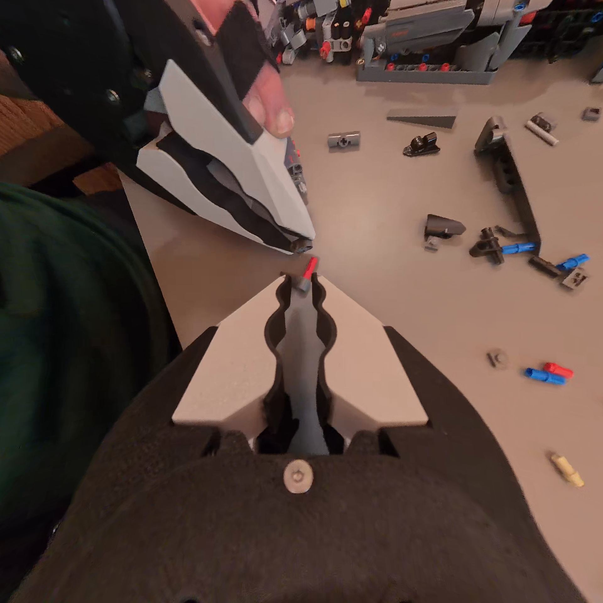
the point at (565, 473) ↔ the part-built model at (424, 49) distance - 28.7 centimetres
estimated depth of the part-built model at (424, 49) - 19.6 centimetres
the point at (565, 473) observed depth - 11.7 centimetres
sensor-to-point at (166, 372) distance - 7.5 centimetres
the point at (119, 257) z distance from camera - 21.6 centimetres
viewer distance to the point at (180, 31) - 9.0 centimetres
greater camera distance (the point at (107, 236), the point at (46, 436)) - the point at (107, 236)
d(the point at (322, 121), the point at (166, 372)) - 22.7 centimetres
